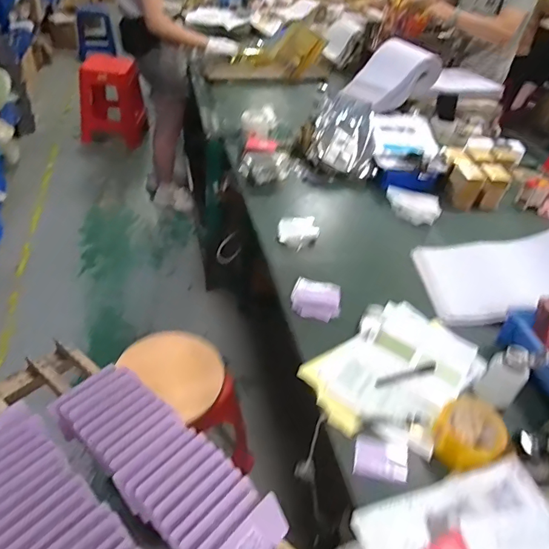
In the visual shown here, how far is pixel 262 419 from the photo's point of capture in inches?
61.24

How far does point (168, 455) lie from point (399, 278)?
2.740 feet

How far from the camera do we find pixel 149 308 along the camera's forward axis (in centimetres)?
195.2

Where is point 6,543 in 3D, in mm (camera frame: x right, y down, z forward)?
(-233, 234, 386)

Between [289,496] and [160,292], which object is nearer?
[289,496]

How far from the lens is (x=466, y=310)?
104.9 centimetres

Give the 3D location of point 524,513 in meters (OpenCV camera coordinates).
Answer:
(0.370, 0.354, 0.657)

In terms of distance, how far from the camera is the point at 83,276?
79.05 inches

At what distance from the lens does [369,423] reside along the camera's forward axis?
77.7cm

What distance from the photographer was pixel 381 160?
139.0 centimetres

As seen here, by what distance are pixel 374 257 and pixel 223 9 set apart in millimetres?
2024

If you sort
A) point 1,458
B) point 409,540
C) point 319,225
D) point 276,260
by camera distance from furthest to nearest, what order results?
point 319,225
point 276,260
point 409,540
point 1,458

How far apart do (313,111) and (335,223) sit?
0.452 m

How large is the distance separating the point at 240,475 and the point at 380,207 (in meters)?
1.032

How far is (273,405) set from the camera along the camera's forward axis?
1.551 m

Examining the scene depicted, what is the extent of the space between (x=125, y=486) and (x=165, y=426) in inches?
2.82

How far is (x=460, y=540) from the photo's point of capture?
0.639 meters

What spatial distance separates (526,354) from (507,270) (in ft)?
1.133

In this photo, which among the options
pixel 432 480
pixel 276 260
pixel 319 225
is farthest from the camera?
pixel 319 225

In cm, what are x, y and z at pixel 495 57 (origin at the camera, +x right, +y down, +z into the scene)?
(93.2, -91.5, 187.4)

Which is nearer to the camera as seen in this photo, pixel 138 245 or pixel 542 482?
pixel 542 482

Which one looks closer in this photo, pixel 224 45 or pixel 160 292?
pixel 224 45

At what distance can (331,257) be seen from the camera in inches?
47.44
